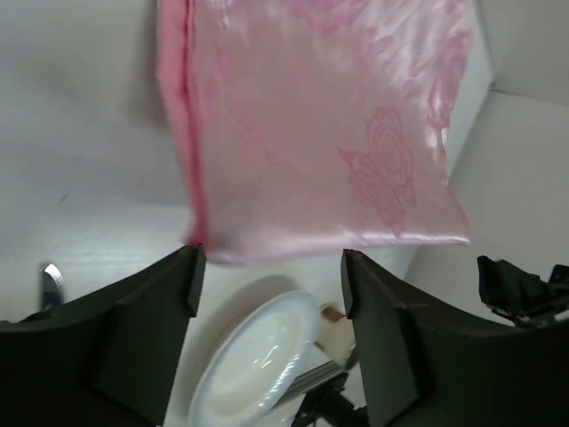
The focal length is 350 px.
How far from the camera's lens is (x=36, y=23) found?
17.2 cm

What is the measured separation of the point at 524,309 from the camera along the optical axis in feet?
1.619

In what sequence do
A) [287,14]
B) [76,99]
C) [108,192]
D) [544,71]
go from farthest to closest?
[544,71]
[287,14]
[108,192]
[76,99]

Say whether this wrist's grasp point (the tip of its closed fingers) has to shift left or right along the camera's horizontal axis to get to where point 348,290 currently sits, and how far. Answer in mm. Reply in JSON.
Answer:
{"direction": "right", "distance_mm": 32}

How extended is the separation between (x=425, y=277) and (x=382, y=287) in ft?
2.949

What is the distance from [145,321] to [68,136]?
0.500ft

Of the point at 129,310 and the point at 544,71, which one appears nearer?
the point at 129,310

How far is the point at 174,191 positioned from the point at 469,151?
2.773ft

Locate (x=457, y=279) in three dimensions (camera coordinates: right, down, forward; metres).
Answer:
(0.435, 0.158, 0.873)

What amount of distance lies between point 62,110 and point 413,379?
0.702 ft

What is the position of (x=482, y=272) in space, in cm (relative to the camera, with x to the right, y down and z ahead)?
(31.8, 9.0, 55.7)

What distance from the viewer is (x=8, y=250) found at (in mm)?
201

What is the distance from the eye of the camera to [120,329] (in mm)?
83

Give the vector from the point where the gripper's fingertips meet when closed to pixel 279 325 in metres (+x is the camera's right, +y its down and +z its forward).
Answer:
(-0.001, 0.127, 0.314)

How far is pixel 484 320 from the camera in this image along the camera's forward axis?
7.6 cm

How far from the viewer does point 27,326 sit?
6.6 centimetres

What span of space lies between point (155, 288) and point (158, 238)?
177 millimetres

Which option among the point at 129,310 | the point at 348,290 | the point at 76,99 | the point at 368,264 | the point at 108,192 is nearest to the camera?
the point at 129,310

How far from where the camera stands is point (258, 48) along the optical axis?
0.879 ft

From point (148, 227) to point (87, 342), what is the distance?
201mm

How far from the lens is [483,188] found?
859 millimetres

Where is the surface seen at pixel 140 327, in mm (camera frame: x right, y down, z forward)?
(-39, 30, 95)

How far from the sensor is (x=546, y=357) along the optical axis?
0.040 meters

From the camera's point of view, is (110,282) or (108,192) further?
(110,282)

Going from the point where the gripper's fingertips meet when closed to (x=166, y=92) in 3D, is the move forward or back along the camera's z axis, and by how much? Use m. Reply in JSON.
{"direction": "forward", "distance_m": 0.071}

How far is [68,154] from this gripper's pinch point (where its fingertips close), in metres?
0.142

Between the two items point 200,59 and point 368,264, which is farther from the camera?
point 200,59
